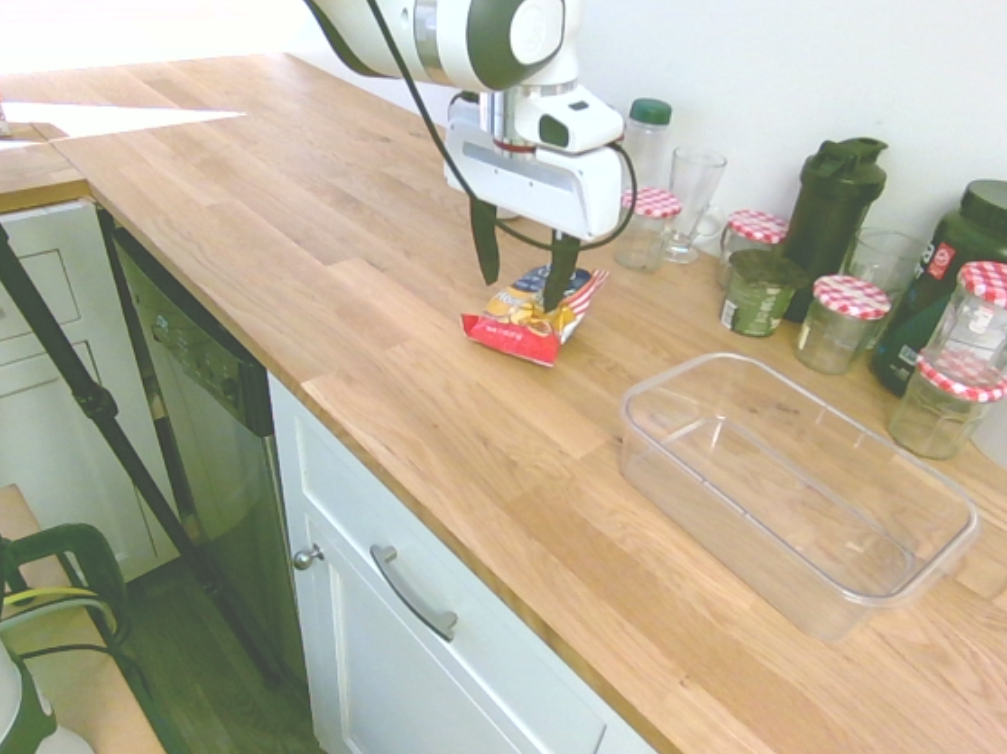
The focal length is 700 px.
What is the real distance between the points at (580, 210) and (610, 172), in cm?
4.1
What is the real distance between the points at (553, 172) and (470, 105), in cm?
12.4
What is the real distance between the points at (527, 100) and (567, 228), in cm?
11.4
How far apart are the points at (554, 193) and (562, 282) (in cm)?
9.8
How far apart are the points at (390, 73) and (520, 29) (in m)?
0.117
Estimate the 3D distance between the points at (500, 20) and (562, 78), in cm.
11.9
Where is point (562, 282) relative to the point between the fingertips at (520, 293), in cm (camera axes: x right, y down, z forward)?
4.0, -0.4, -4.8
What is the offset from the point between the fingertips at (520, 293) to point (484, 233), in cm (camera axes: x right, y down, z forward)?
-3.8, -5.9, -1.7
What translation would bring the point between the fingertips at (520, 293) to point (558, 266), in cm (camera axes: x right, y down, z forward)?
3.5, -1.6, -7.2
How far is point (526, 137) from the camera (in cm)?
59.6
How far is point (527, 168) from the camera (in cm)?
63.8
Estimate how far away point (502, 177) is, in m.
0.662
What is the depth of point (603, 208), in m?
0.607
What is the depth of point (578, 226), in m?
0.621
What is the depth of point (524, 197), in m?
0.653
